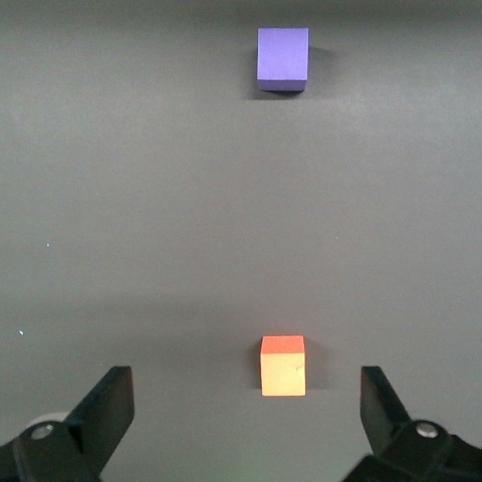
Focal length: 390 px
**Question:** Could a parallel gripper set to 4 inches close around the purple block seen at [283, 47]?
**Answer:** yes

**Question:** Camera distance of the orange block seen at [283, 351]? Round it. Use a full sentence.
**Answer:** By my estimate, the orange block seen at [283, 351] is 21 inches from the camera.

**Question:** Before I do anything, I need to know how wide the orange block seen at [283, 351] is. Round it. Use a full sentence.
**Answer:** The orange block seen at [283, 351] is roughly 2 inches across.

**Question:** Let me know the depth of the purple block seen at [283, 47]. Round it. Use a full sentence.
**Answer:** The purple block seen at [283, 47] appears at a camera distance of 18 inches.

